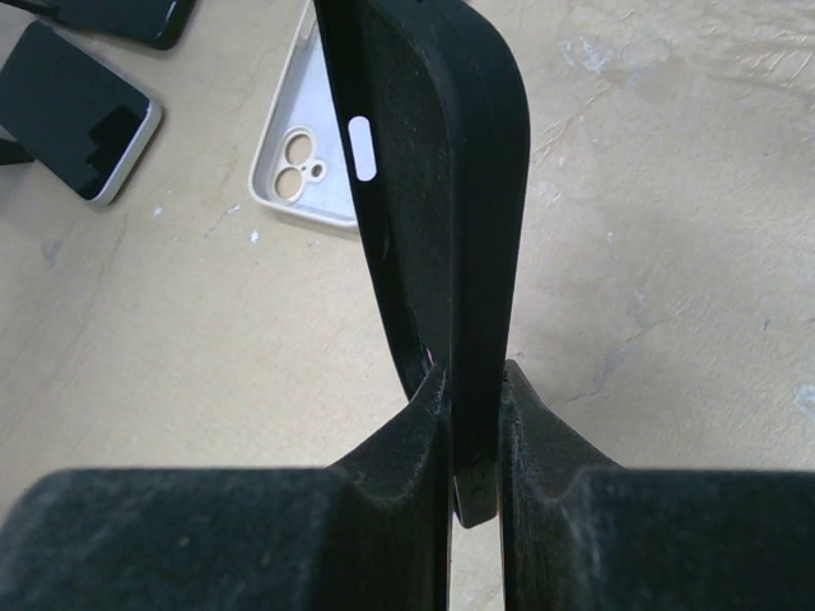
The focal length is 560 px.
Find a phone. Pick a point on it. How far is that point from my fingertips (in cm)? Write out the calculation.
Where the fingertips would meet: pixel (476, 371), depth ~ 15.0 cm
Phone: pixel (69, 108), depth ~ 32.7 cm
Forward = object depth - fingertip depth = 32.7 - 15.0 = 17.7 cm
Right of the fingertips ~ -24.6 cm
Down from the fingertips ~ -13.8 cm
Distance = sqrt(forward**2 + right**2 + down**2) = sqrt(17.7**2 + (-24.6)**2 + (-13.8)**2) = 33.3 cm
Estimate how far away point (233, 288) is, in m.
0.28
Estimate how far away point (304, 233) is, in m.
0.27
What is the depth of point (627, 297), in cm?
21.7
